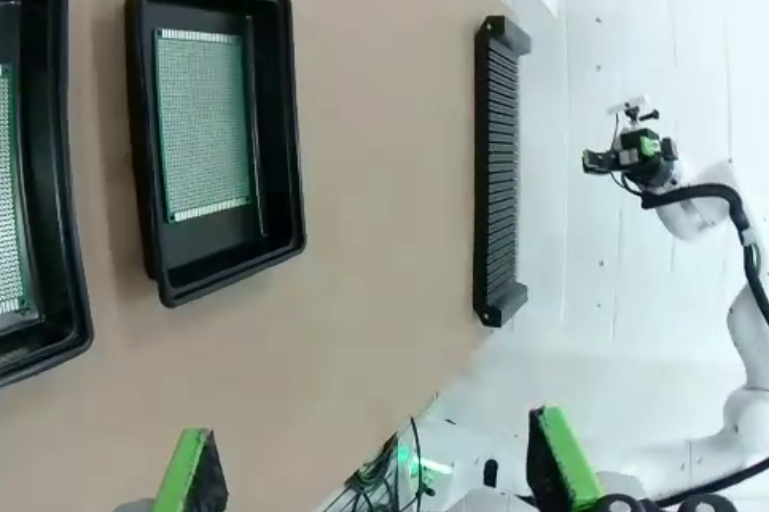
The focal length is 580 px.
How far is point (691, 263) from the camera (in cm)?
179.0
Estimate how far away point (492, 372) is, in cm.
219.1
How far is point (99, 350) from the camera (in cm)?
28.9
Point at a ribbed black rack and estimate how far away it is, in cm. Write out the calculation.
Position in the image: (499, 294)
Endpoints: (500, 325), (502, 16)
Span in the image = sqrt((502 - 500)^2 + (325 - 16)^2) = 309 px
Physical span: about 46.9 cm
Distance = focal length * physical span / span in the image = 580 * 46.9 / 309 = 88.0 cm
